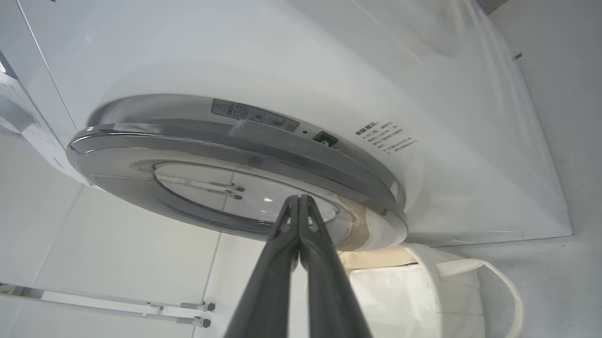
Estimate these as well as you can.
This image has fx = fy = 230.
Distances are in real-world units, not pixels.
### distance point (555, 250) and point (557, 112)
317 mm

### depth check: point (557, 112) vs point (555, 250), which is farther
point (557, 112)

### Please verify whether the lens is less than 810 mm from point (557, 267). Answer yes or no.
yes

